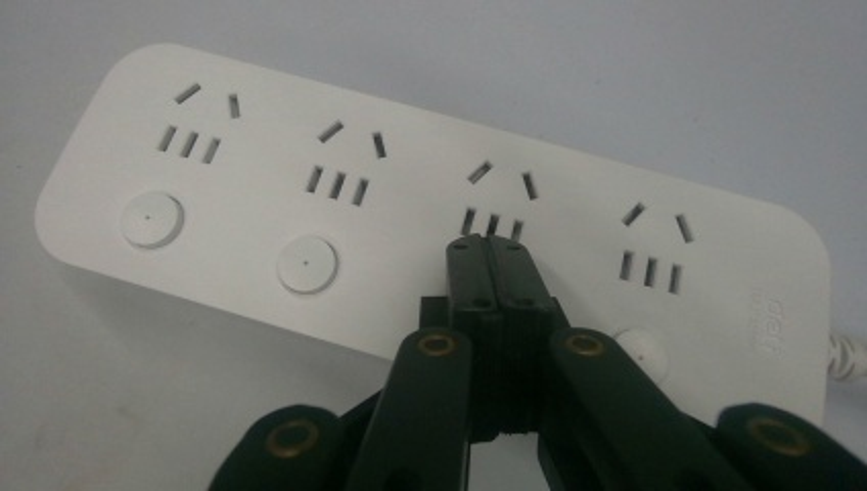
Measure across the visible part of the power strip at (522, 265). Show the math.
Physical size ~ 20.1 cm
Endpoints: (69, 145), (828, 346)
Size in the image = sqrt((828 - 69)**2 + (346 - 145)**2) = 785 px
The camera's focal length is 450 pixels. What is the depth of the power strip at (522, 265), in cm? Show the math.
Distance from the camera = focal length * physical size / size in the image = 450 * 20.1 / 785 = 11.5 cm
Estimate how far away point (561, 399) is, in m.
0.066
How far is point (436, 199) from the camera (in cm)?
11.6
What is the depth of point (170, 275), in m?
0.109
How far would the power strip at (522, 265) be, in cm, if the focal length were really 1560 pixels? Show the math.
Distance from the camera = focal length * physical size / size in the image = 1560 * 20.1 / 785 = 39.9 cm
